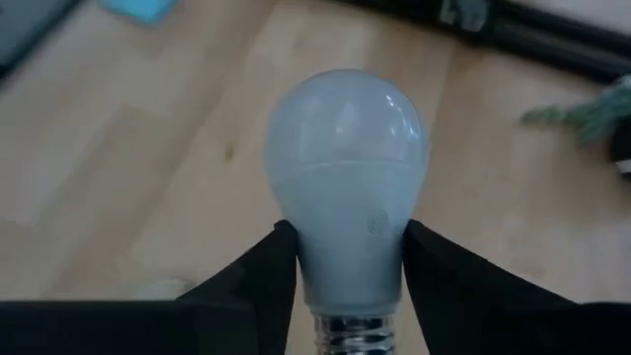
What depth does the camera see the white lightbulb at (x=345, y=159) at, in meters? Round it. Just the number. 0.09
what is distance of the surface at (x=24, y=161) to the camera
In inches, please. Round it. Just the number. 11
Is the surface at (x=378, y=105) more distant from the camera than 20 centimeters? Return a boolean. False
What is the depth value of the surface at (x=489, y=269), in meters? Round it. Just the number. 0.07
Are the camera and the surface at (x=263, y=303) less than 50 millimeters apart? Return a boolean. False
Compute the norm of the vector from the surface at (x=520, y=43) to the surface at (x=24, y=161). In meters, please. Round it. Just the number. 0.53
